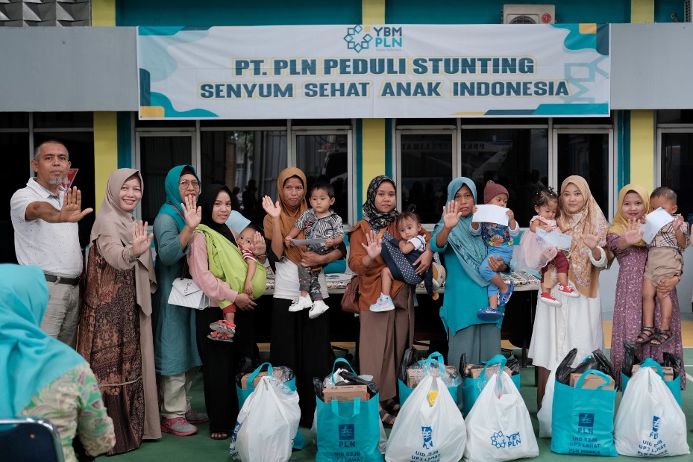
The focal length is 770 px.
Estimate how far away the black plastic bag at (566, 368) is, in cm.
425.8
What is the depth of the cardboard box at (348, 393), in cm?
394.5
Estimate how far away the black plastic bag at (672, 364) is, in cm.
436.3
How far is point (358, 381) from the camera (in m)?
4.03
